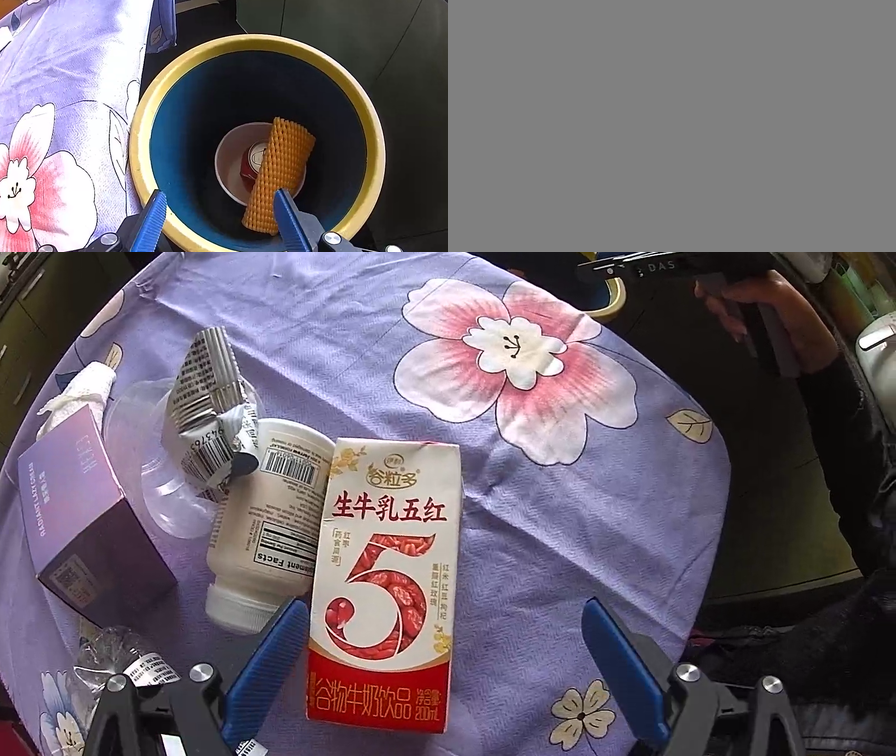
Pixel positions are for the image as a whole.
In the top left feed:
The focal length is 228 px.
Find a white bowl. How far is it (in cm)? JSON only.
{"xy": [229, 155], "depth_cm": 34.4}
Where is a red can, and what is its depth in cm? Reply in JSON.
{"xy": [253, 160], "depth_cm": 29.3}
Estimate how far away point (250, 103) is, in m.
0.307
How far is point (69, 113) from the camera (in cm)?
15.2
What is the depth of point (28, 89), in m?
0.176
